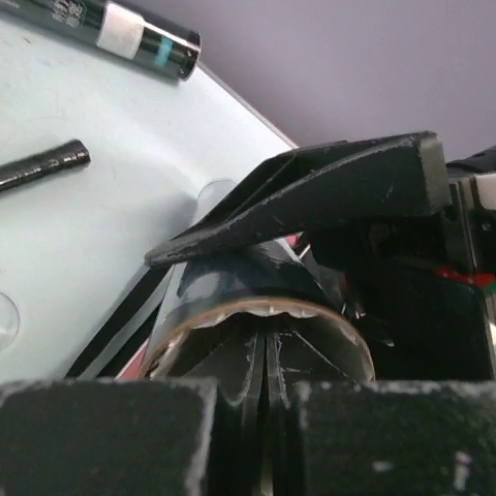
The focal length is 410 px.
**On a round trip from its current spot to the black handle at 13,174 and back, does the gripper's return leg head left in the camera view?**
No.

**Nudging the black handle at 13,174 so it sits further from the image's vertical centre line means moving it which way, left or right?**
Left.

